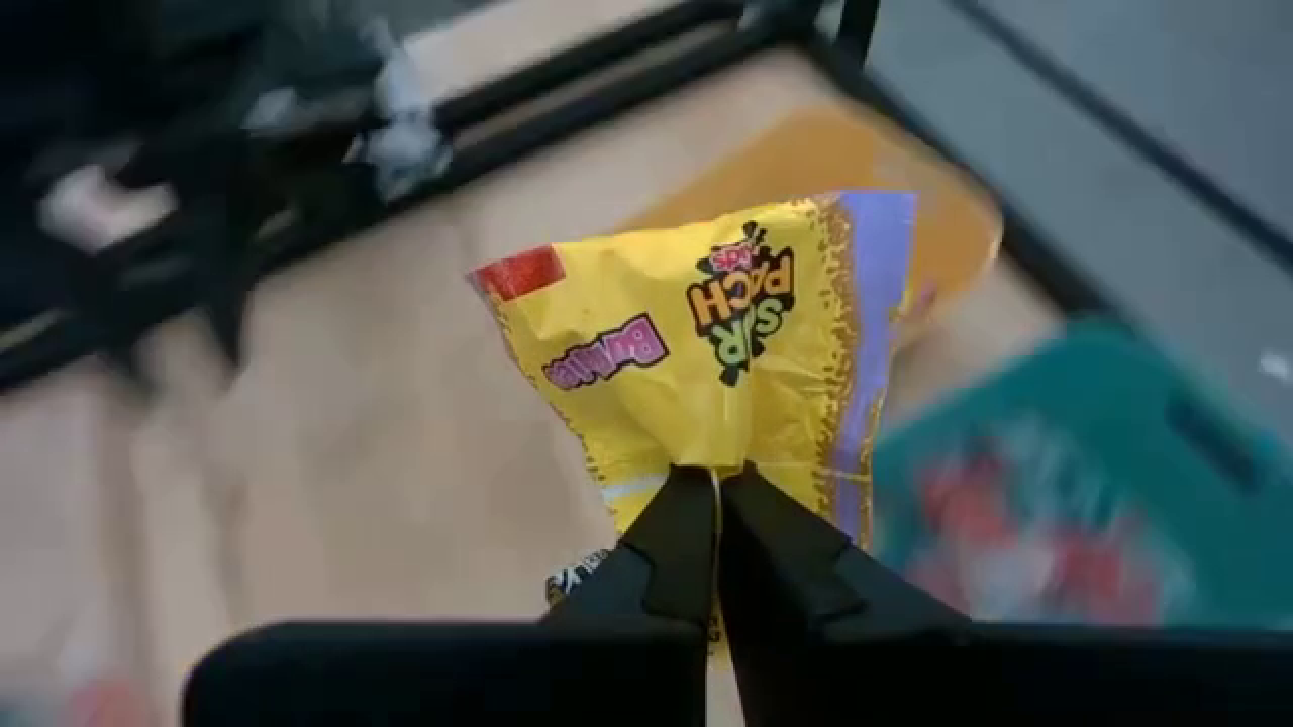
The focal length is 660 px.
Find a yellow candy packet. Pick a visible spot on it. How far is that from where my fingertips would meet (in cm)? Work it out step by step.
Where the fingertips would meet: at (710, 479), depth ~ 10.9 cm
Yellow candy packet: at (698, 334), depth ~ 10.1 cm
Forward = object depth - fingertip depth = 10.1 - 10.9 = -0.8 cm
Right of the fingertips ~ -0.3 cm
Down from the fingertips ~ -2.4 cm
Total distance = sqrt(forward**2 + right**2 + down**2) = sqrt((-0.8)**2 + (-0.3)**2 + (-2.4)**2) = 2.5 cm
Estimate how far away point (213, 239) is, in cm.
21.6
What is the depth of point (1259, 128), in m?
1.503
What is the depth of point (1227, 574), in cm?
28.9
